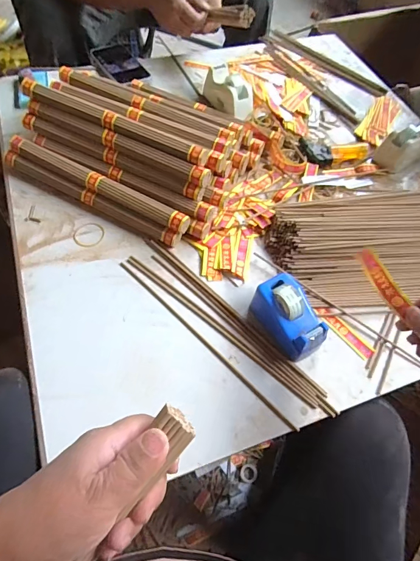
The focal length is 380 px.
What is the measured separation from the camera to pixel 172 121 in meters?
0.599

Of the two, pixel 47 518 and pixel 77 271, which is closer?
pixel 47 518

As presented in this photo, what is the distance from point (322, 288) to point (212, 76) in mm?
469

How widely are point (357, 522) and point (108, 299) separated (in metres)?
0.381

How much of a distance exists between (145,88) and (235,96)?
18.2 cm

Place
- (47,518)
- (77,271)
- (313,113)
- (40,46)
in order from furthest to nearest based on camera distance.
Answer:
(40,46) > (313,113) > (77,271) > (47,518)

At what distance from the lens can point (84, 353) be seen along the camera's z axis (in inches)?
18.18

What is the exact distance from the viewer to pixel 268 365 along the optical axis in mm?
471

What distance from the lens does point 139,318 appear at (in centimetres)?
49.2

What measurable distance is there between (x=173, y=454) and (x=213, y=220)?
404 mm

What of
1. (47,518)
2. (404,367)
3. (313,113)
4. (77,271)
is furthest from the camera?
(313,113)

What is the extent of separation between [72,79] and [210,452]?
61.1cm

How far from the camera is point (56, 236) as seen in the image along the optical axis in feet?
1.821

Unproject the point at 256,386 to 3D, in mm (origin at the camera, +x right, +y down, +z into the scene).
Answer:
(56, 128, 455)

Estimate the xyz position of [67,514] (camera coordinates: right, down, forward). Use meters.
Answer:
(-0.074, 0.122, 0.197)

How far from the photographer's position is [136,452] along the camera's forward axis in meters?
0.222

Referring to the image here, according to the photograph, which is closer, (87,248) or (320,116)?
(87,248)

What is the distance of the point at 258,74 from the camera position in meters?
0.804

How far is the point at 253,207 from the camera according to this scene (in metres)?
0.599

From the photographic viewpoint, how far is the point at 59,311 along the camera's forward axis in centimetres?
48.3

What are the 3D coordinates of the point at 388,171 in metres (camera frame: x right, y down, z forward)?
(0.313, -0.192, 0.666)

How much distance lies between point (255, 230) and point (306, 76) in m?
0.450
